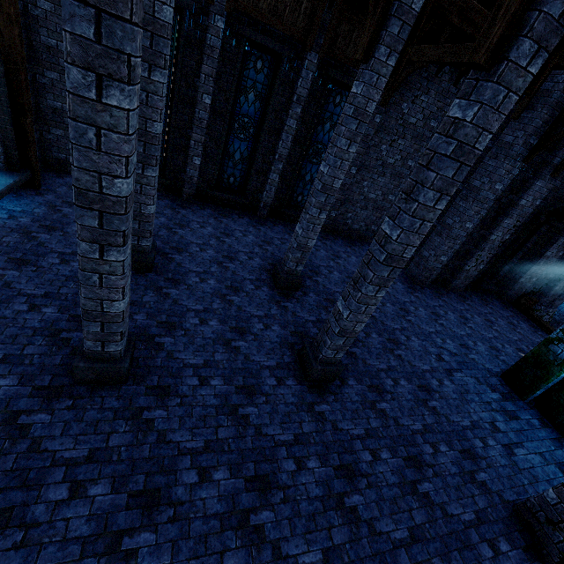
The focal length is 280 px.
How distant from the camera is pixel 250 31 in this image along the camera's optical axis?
8.32 m

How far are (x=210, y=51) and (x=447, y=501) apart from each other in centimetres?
1217

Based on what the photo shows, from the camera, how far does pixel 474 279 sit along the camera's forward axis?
1298cm

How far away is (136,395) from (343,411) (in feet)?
12.4

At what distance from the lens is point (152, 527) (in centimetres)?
337

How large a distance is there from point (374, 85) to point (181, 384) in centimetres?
675

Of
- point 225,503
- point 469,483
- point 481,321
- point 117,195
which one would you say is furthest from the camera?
point 481,321

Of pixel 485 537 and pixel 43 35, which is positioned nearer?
pixel 485 537

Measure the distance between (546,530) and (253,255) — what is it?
8631 mm

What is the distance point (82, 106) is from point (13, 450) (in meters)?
4.09

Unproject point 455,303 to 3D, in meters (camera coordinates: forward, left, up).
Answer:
(11.68, -7.17, -0.89)

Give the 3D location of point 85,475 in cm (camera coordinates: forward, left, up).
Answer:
(354, 246, -243)

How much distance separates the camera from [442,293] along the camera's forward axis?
39.8 ft

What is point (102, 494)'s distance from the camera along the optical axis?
3.45 m

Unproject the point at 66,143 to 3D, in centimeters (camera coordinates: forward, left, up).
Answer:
(896, 685, 441)

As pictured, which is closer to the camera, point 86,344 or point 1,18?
point 86,344

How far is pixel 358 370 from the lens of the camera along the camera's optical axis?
6645 millimetres

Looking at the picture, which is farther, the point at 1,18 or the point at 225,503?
the point at 1,18

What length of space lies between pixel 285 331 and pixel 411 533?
413cm

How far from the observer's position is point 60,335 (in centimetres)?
488

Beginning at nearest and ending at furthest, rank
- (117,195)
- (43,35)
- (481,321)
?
(117,195), (43,35), (481,321)

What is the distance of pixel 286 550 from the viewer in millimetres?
3613

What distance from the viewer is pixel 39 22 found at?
7285 millimetres
